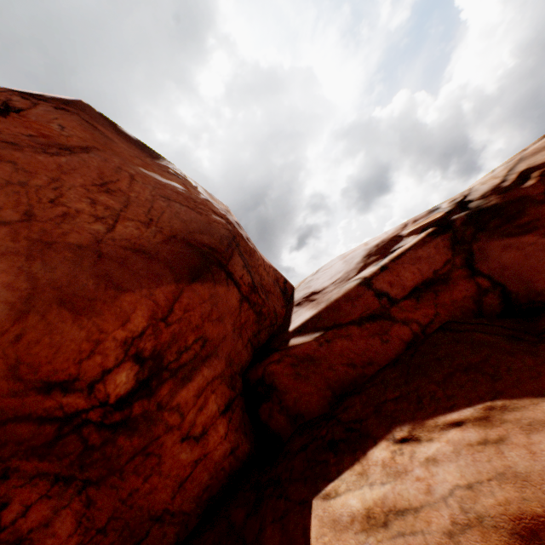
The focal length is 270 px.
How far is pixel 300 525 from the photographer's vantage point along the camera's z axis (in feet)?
13.1

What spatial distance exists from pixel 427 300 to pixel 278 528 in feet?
19.1

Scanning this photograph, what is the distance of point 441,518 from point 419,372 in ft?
8.57

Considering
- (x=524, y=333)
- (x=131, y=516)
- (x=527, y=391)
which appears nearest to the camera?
(x=527, y=391)

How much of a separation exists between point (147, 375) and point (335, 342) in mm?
4265

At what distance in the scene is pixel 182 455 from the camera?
5359 millimetres

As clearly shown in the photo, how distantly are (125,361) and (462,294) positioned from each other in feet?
25.4

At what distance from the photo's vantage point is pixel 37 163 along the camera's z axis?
19.0 feet

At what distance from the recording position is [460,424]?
429cm

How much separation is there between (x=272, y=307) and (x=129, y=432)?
489cm

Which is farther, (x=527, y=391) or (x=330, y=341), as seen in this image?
(x=330, y=341)

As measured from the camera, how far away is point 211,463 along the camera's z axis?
5.62 m

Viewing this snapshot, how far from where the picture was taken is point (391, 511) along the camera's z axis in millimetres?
3641

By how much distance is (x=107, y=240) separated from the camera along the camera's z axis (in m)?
5.54

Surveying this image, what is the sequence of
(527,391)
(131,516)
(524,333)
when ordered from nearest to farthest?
(527,391), (131,516), (524,333)

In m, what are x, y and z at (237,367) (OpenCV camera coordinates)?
(-0.90, 2.41, 6.90)

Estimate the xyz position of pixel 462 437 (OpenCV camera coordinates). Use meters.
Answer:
(2.86, 2.48, 4.10)

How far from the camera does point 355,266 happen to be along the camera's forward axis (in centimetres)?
947

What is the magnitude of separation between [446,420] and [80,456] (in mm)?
6167

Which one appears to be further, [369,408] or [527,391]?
[369,408]

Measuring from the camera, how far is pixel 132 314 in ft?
16.5

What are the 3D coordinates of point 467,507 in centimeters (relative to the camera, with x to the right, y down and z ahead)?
(240, 289, 335)
